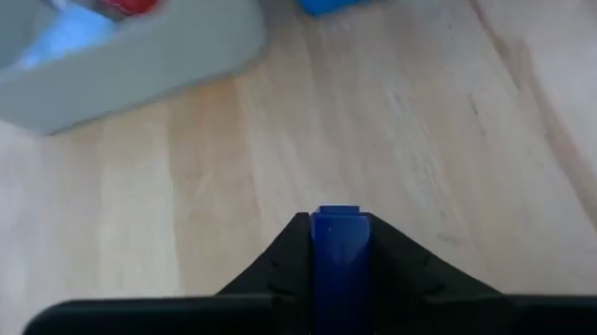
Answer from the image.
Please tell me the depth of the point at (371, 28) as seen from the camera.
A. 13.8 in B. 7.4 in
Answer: B
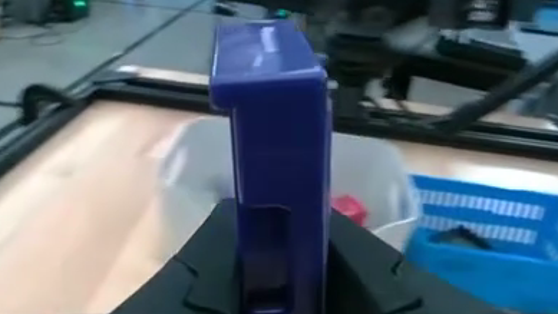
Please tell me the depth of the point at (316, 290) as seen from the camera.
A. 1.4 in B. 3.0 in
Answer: B
